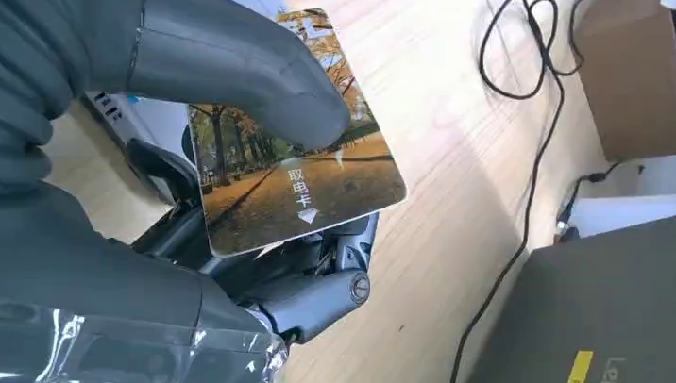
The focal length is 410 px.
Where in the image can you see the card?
(310, 184)

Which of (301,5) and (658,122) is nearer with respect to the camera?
(301,5)

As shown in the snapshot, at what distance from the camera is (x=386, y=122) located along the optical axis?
0.34 m

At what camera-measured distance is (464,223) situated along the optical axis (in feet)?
1.32

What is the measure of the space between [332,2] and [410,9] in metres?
0.09

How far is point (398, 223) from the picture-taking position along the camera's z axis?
338 mm

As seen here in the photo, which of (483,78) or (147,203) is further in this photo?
(483,78)

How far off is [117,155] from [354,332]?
0.20m

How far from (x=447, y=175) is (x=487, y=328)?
162 millimetres

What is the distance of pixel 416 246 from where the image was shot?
35.2 centimetres

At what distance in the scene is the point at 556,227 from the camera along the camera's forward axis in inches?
21.24

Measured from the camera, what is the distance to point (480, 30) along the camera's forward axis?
44.3 centimetres

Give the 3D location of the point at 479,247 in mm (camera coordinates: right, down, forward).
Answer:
(143, 57, 416)

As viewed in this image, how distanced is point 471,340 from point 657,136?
1.592ft

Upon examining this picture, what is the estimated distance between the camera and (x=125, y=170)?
218 mm

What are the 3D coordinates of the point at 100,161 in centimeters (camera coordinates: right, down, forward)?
(-12.4, -1.6, 21.1)

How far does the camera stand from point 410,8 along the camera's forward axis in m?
0.37

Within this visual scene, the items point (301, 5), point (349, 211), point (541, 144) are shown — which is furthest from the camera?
point (541, 144)
